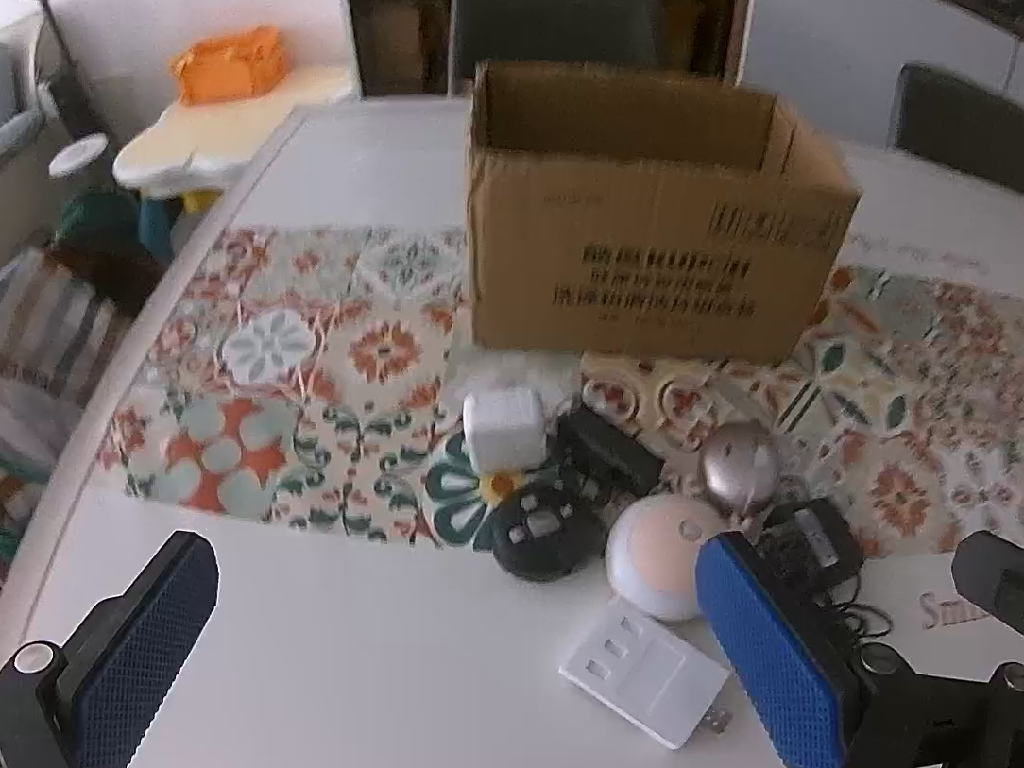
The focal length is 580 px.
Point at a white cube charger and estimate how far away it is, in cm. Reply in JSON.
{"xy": [502, 421], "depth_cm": 31.0}
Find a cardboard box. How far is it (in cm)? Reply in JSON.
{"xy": [643, 213], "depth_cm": 29.6}
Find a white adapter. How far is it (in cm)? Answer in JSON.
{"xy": [633, 664], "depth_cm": 24.6}
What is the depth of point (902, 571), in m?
0.268
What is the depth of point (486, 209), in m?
0.309
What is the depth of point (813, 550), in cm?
25.4
